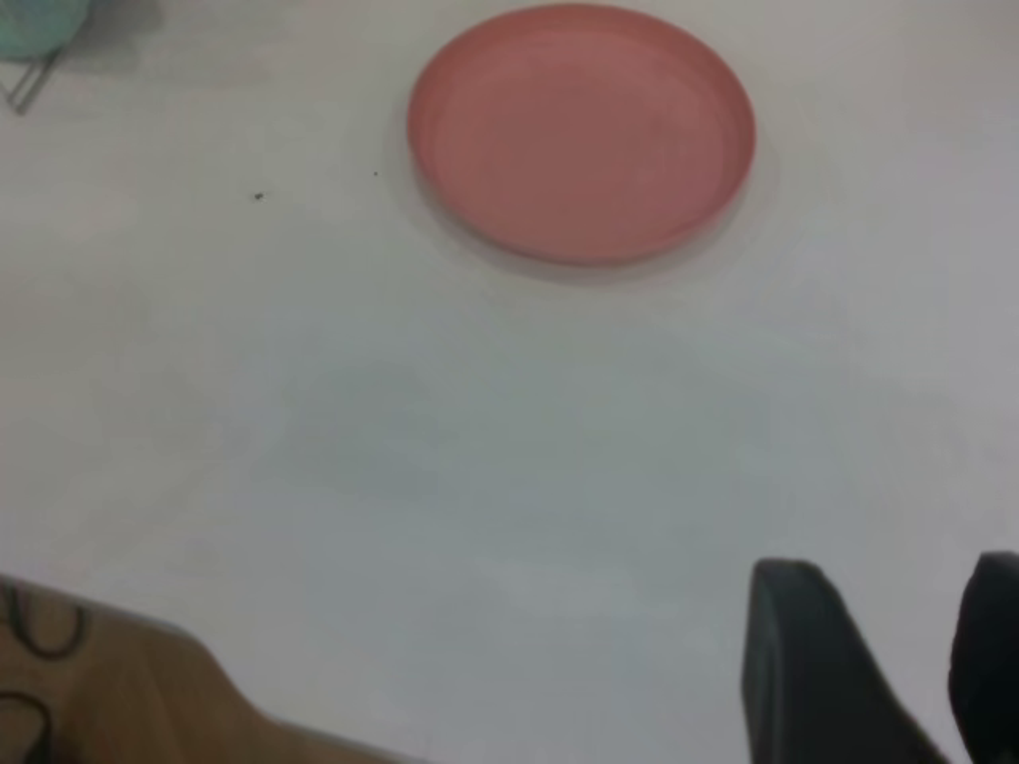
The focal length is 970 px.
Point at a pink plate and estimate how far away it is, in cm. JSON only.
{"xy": [583, 132], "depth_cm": 58.2}
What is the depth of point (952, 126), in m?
0.594
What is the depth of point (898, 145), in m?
0.585
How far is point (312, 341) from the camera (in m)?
0.510
